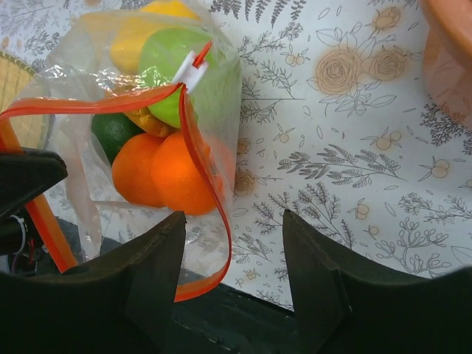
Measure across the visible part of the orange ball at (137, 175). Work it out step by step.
Physical span ≈ 6.8 cm
Endpoints: (137, 135), (138, 203)
Span in the image = √((138 - 137)² + (203 - 135)²) = 68 px
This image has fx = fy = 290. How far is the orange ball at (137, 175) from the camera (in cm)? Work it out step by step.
Distance from the camera = focal length × physical span / span in the image = 290 × 6.8 / 68 = 29.0 cm
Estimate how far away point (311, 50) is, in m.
0.274
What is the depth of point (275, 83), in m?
0.290
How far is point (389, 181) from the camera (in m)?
0.247
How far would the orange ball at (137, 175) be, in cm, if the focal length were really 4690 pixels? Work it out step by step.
Distance from the camera = focal length × physical span / span in the image = 4690 × 6.8 / 68 = 469.0 cm
